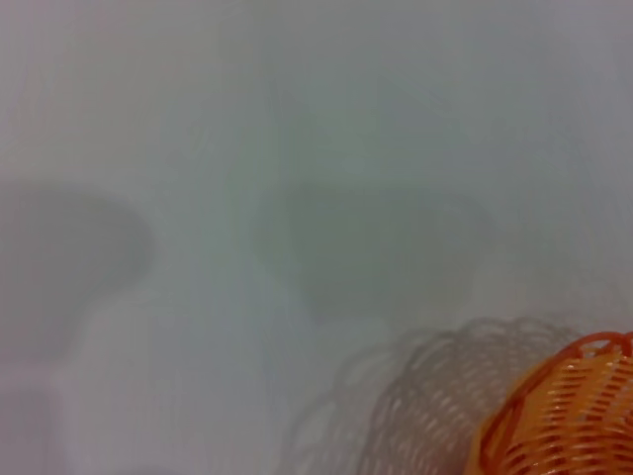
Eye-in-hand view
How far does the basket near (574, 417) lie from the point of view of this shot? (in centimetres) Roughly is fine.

I'd estimate 23 centimetres.

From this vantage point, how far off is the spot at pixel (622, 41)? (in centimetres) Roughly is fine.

40 centimetres from the camera.

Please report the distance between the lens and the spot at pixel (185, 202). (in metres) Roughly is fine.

It's about 0.19 metres away.

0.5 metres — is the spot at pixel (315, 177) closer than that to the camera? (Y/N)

Y.

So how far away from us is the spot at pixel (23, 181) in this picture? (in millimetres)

Looks like 169 millimetres.

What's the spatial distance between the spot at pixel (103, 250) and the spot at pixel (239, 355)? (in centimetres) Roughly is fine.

That's roughly 5 centimetres.

